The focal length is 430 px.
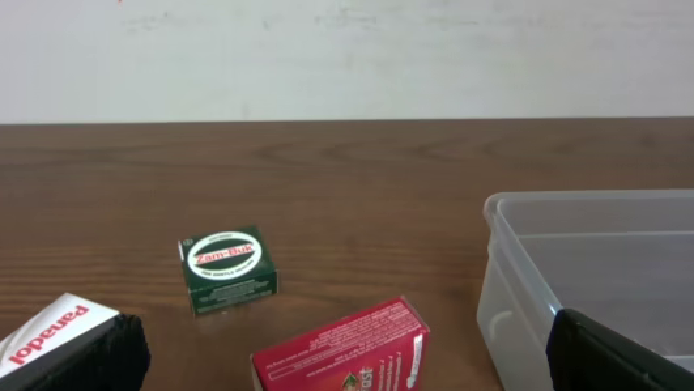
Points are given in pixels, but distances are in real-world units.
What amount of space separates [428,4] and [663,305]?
41.9 cm

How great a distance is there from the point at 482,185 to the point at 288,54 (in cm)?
30.2

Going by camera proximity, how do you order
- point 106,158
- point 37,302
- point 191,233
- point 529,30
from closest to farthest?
point 37,302 < point 191,233 < point 106,158 < point 529,30

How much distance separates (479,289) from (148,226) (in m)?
0.299

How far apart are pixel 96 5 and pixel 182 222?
0.321m

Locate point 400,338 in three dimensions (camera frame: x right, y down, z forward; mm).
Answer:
(26, 71, 213)

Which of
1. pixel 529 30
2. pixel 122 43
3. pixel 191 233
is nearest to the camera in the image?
pixel 191 233

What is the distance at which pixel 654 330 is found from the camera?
31.4cm

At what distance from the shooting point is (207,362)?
0.276m

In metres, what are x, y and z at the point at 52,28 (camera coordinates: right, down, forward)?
(-0.370, -0.211, 0.515)

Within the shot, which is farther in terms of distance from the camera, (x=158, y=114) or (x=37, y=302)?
(x=158, y=114)

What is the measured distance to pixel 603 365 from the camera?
7.7 centimetres

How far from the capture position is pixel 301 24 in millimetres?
542

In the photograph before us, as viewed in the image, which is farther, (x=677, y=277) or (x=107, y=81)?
(x=107, y=81)

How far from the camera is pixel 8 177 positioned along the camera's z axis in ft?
1.489

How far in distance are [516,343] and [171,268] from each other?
26.3cm

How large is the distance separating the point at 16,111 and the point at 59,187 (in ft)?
0.723

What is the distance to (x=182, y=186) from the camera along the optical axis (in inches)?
17.85

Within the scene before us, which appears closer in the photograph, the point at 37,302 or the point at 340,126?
the point at 37,302

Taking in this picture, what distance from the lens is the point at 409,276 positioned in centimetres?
35.1

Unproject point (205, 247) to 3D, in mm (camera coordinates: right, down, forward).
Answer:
(-111, 41, 330)

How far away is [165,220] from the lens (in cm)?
40.1

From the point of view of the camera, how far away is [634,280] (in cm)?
32.1
